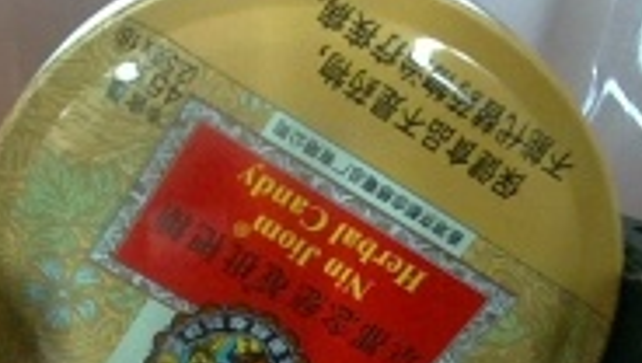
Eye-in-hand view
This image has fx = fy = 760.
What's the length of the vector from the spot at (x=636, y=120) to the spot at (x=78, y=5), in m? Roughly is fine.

0.09 m

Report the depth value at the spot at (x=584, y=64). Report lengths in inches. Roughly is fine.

5 in

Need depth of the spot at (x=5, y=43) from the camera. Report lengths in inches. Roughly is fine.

5 in

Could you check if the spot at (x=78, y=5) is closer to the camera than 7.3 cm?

no

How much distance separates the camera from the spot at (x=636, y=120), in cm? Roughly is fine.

13 cm

